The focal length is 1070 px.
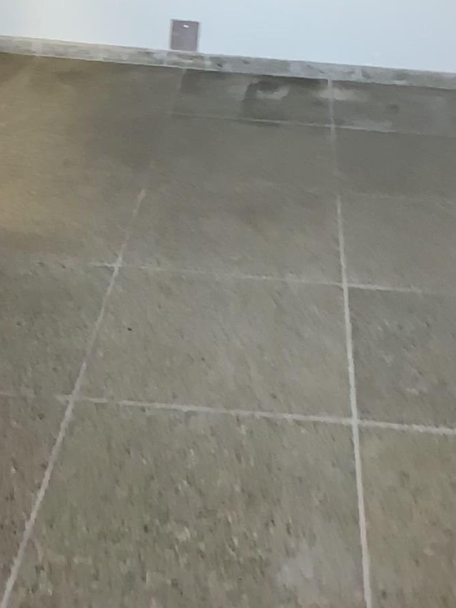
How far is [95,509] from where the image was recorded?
2.34 metres

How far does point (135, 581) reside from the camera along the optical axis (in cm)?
218

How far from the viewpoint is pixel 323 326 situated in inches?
119

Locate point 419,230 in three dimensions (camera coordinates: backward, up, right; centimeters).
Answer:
(-360, 24, 64)

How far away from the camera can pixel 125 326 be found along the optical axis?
2958mm

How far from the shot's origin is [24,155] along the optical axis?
393 cm

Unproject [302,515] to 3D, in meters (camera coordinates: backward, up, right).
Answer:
(-2.37, -0.44, 0.16)

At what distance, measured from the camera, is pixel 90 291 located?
3.11 m

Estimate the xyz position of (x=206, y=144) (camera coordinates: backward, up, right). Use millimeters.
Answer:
(-4128, 614, -84)

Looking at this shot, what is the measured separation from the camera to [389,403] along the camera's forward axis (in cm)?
274

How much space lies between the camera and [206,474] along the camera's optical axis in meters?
2.46

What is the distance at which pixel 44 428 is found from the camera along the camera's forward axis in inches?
101
